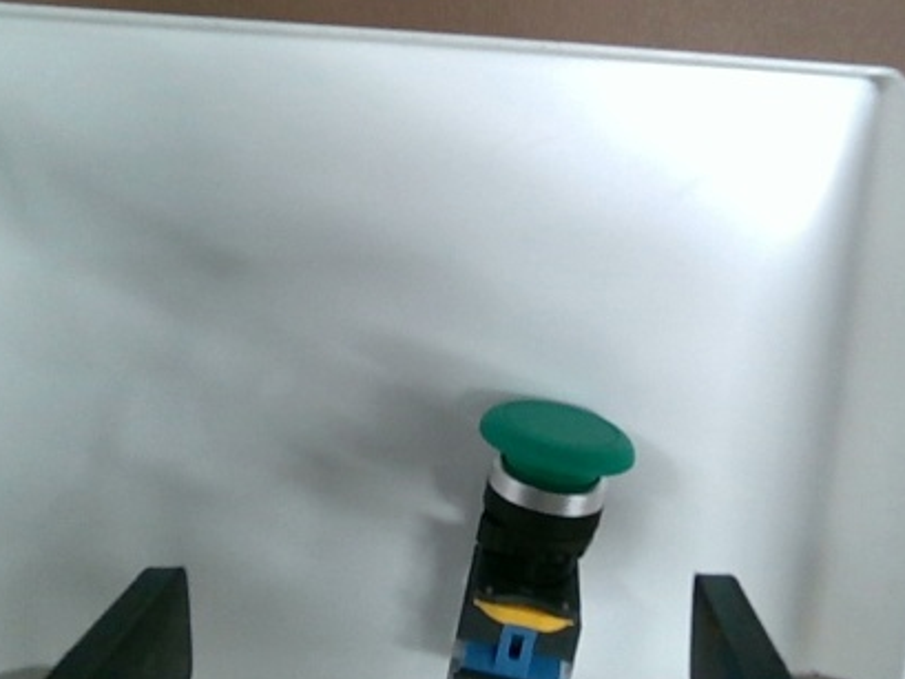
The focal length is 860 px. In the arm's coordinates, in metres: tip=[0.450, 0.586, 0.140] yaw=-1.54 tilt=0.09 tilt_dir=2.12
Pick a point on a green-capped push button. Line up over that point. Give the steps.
Green-capped push button: pixel (560, 447)
Spot straight below the gripper: (484, 457)
Error right in the picture ≈ 0.021 m
Error up in the picture ≈ 0.012 m
Picture right, in the arm's axes = (cos(yaw), sin(yaw)) = (cos(-1.54), sin(-1.54)) = (0.031, -1.000)
Picture up, in the arm's axes = (-sin(yaw), cos(yaw)) = (1.000, 0.031)
Move = error right · picture right + error up · picture up = 0.021 · (0.031, -1.000) + 0.012 · (1.000, 0.031) = (0.013, -0.021) m
New position = tip + move = (0.450, 0.586) + (0.013, -0.021) = (0.463, 0.565) m
Distance to move = √(0.013² + (-0.021)²) = 0.025 m
Lined up before moving (within 0.02 m)? 0.025 ≥ 0.02, so no
